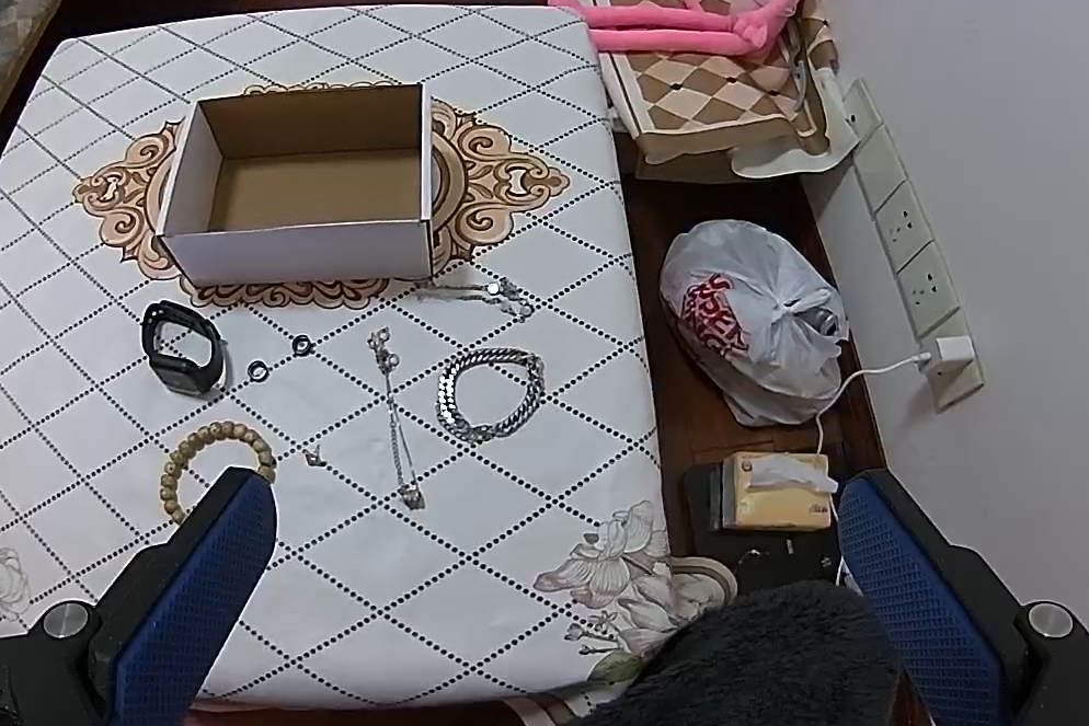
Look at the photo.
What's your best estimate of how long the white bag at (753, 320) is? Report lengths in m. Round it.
0.32 meters

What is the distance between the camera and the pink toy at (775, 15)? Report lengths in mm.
813 millimeters

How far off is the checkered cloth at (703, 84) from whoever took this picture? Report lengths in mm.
901 millimeters

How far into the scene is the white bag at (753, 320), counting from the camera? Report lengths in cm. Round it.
77 centimeters

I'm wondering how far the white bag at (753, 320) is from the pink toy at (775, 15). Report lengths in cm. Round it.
40 centimeters

